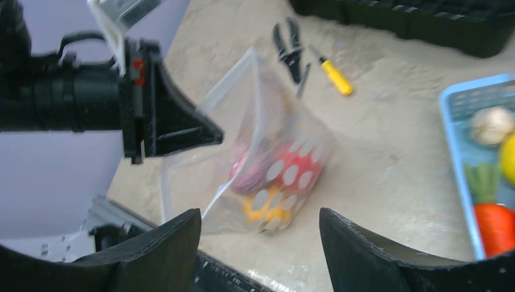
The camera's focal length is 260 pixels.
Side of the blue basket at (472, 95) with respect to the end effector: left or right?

Right.

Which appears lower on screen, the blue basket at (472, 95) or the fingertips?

The fingertips.

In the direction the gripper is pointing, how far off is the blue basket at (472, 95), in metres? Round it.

0.19 m.

